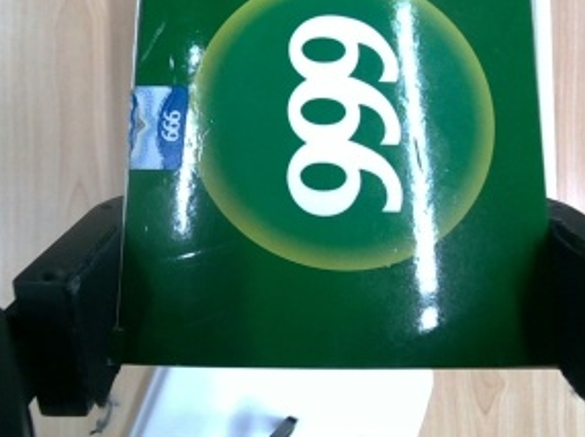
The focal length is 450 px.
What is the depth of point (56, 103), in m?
0.28
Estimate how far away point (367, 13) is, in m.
0.09
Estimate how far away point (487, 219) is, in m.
0.08
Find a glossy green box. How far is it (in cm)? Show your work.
Pixel: (336, 207)
Endpoints: (131, 157), (541, 157)
Apparent span = 541 − 131 = 410 px
Actual span ≈ 7.6 cm
Depth = focal length × actual span ÷ apparent span = 450 × 7.6 ÷ 410 = 8.3 cm
